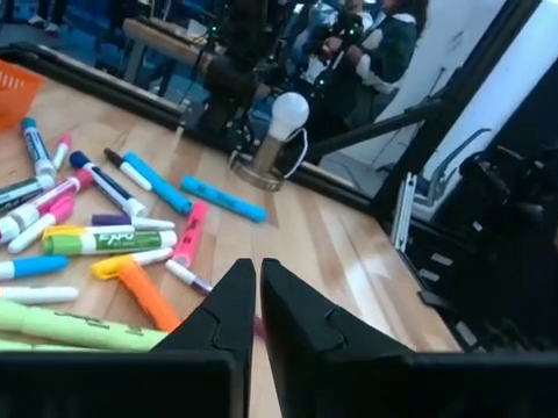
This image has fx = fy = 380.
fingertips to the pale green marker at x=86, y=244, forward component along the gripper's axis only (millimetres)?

183 millimetres

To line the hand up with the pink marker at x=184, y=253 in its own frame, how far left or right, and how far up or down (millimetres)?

left 48 millimetres / down 100 millimetres

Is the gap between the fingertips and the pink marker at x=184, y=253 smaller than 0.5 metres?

yes

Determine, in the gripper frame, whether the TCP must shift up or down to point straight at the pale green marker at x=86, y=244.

down

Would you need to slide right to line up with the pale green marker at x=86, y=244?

no

